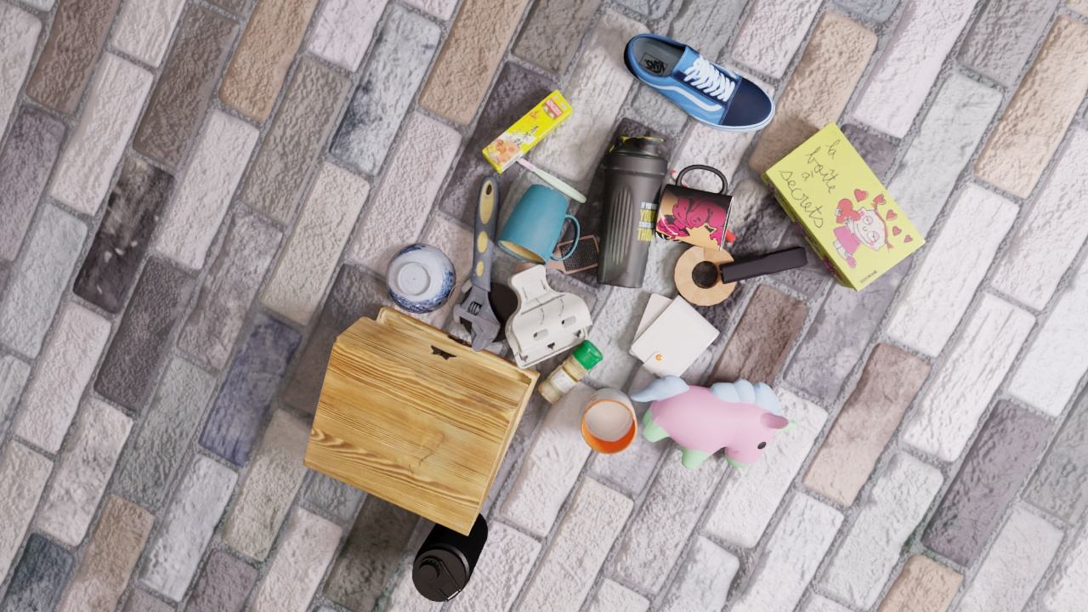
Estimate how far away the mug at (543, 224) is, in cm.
118.3
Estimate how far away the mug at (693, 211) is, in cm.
114.7
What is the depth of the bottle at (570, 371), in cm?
121.5
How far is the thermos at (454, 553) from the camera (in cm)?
117.5
